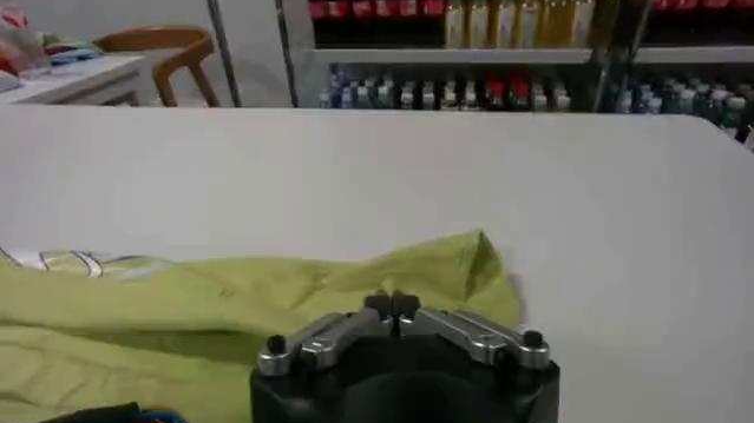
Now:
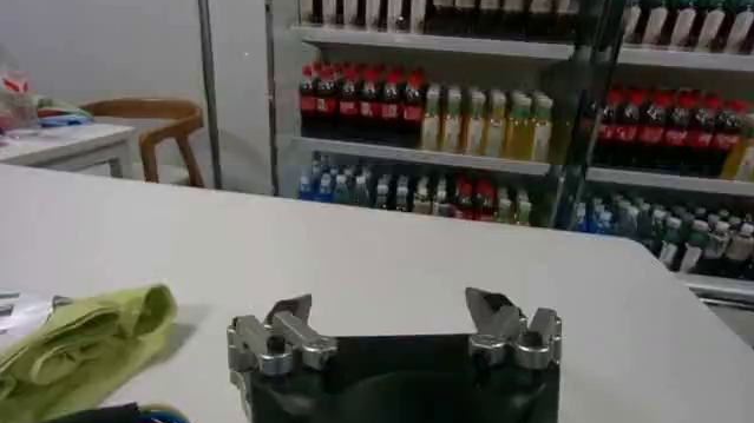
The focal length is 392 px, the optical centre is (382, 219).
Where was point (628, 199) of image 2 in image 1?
[683, 81]
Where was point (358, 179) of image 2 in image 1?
[380, 90]
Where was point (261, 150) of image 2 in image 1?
[276, 69]
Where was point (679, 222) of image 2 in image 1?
[742, 102]
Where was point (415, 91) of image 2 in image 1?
out of view
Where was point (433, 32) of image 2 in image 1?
out of view
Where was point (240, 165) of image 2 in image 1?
[257, 88]
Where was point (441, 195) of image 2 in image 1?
[470, 98]
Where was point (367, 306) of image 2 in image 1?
[398, 208]
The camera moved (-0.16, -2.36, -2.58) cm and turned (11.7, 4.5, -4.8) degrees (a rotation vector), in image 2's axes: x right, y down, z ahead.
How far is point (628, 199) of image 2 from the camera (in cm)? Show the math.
Match in image 1: (683, 81)
Lens distortion: small
With the camera's turn undone = (683, 81) rotated by (-11.7, -4.5, 4.8) degrees = (632, 192)
Disparity in y = 192 - 199 = -7 px, too small to triangulate
Depth by eye ~ 136.9 cm
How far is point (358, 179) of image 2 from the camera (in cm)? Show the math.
Match in image 1: (380, 90)
Lens distortion: small
With the camera's turn undone = (380, 90) rotated by (-11.7, -4.5, 4.8) degrees = (357, 173)
Disparity in y = 173 - 179 = -6 px, too small to triangulate
Depth by eye ~ 140.5 cm
